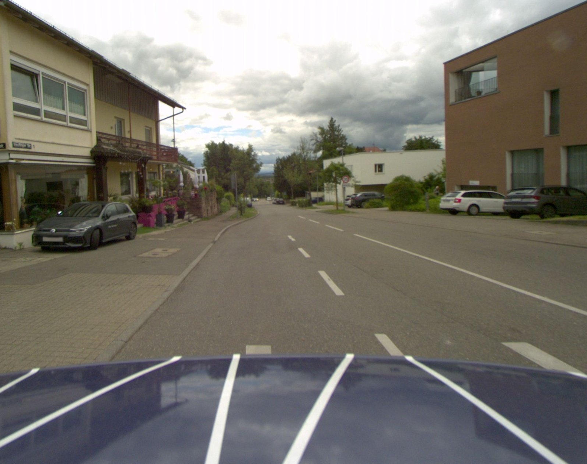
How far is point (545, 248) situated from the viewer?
393 inches

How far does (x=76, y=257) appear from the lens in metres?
8.87

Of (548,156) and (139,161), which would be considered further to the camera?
(548,156)

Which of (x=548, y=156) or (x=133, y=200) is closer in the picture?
(x=133, y=200)

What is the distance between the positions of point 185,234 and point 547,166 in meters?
20.8

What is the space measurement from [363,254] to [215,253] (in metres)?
4.18

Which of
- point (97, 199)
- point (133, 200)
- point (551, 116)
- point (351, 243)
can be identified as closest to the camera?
point (351, 243)

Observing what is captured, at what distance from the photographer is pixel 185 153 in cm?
6919

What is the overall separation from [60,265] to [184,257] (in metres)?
3.14

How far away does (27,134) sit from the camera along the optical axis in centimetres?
893

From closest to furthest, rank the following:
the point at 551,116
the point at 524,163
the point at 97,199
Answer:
the point at 97,199 → the point at 551,116 → the point at 524,163

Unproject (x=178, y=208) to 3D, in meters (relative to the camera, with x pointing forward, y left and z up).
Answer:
(20.59, 7.44, 1.50)

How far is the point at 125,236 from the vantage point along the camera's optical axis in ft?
36.5

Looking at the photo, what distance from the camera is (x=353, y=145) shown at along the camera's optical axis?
80.3m

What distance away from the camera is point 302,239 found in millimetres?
11383

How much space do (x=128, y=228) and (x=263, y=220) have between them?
10738mm

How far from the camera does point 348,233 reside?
1328 cm

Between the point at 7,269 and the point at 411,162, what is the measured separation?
167 ft

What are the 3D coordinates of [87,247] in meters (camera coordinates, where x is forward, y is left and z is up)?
(8.85, 5.90, -0.48)

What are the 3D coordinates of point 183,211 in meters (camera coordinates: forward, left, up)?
(20.83, 7.23, 1.32)

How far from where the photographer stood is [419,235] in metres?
12.6

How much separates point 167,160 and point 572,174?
2355 centimetres

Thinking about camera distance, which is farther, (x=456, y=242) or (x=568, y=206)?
(x=568, y=206)
